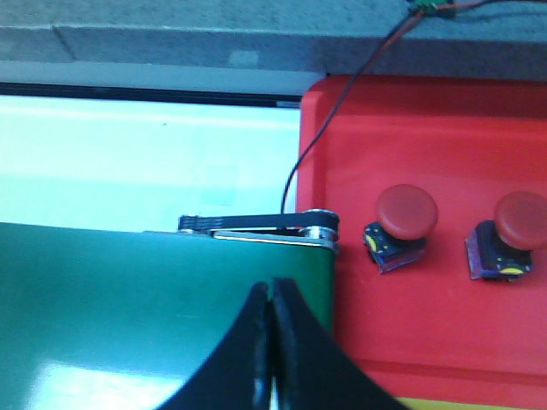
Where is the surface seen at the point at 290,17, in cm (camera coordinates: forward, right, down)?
(33.2, 1.3, -14.5)

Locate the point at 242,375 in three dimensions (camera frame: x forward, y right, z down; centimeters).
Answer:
(7.2, -0.5, 2.8)

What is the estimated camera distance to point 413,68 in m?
0.339

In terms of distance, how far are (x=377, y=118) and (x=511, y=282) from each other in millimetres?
172

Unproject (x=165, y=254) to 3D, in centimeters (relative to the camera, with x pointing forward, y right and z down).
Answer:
(27.6, -6.9, 3.1)

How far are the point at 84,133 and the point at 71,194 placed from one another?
0.221ft

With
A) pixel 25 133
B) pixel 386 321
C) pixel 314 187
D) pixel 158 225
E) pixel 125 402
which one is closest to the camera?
pixel 125 402

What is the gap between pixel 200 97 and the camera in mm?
422

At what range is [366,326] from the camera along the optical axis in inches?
12.26

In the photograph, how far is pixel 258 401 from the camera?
0.064 meters

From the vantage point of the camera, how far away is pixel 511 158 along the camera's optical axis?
368 mm

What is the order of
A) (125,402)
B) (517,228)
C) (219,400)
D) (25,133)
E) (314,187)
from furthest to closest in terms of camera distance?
(25,133), (314,187), (517,228), (125,402), (219,400)

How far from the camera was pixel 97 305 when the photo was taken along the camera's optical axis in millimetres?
264

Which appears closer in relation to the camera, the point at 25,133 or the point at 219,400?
the point at 219,400

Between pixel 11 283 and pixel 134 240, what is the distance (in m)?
0.079

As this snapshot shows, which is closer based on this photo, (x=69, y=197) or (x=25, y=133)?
(x=69, y=197)

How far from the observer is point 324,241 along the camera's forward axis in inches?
10.75

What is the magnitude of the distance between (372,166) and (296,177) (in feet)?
0.221

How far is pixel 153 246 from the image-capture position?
0.915 feet

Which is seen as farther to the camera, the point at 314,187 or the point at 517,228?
the point at 314,187

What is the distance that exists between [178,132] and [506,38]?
27.7 centimetres

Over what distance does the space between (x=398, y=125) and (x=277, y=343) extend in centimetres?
33.4

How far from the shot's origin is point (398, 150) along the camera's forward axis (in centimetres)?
37.9
